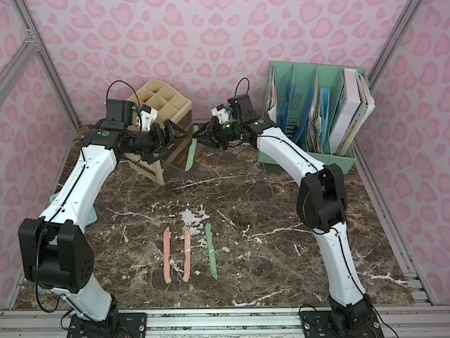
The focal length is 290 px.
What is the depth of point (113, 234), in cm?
92.3
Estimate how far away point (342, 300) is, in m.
0.647
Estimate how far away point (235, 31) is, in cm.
97.7
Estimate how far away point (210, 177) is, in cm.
105.5
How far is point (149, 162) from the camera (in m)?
0.797
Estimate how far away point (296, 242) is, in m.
0.899
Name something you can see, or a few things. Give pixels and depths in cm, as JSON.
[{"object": "white book in rack", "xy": [357, 103], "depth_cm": 91.8}, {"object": "aluminium mounting rail", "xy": [7, 329], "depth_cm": 75.9}]
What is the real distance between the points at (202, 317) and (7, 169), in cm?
70.6
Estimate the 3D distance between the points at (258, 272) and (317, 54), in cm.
76.9
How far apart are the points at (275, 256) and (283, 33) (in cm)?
73.0
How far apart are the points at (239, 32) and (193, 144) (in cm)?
41.3
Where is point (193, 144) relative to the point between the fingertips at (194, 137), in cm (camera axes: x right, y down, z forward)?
-0.5, 2.2, -0.8
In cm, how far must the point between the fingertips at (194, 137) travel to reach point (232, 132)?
15.0
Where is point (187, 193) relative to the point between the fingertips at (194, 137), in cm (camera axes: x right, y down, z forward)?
-2.7, 19.6, 6.8
